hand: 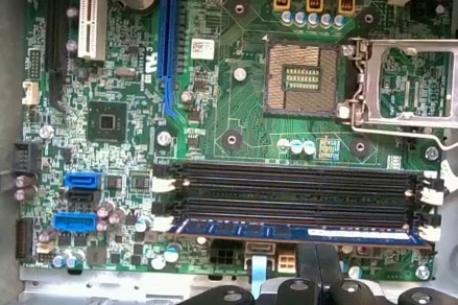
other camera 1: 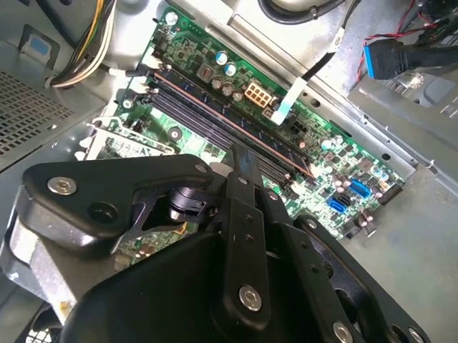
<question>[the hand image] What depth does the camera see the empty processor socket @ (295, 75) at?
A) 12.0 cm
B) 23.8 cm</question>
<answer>B) 23.8 cm</answer>
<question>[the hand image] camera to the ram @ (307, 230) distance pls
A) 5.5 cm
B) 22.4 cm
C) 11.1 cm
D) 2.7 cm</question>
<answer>B) 22.4 cm</answer>
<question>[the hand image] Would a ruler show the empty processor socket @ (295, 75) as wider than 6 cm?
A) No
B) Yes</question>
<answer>A) No</answer>
